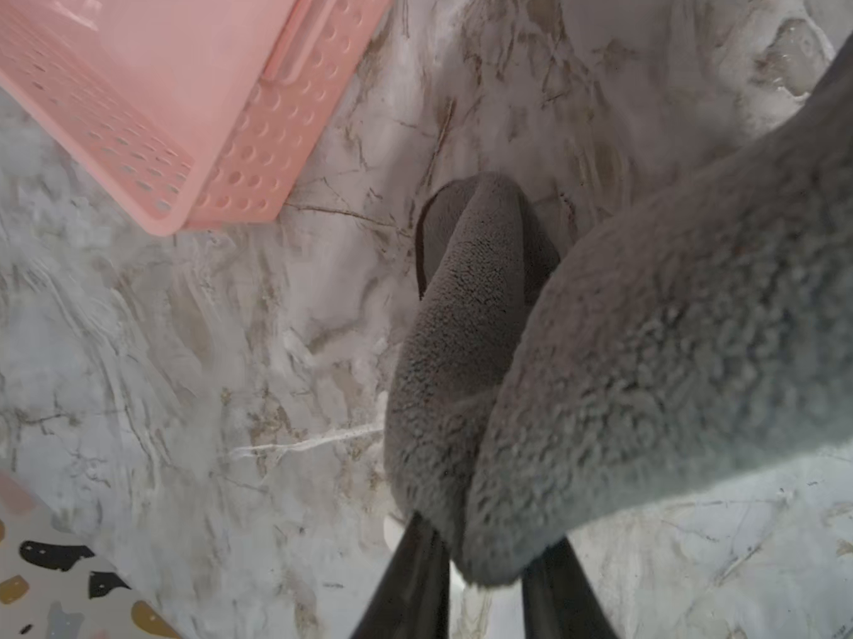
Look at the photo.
* **fingertip plane to the pink basket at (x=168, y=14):** 275 millimeters
* **tool-frame up/down offset to the pink basket:** 107 millimeters up
* **L/R of the pink basket w.r.t. gripper:** left
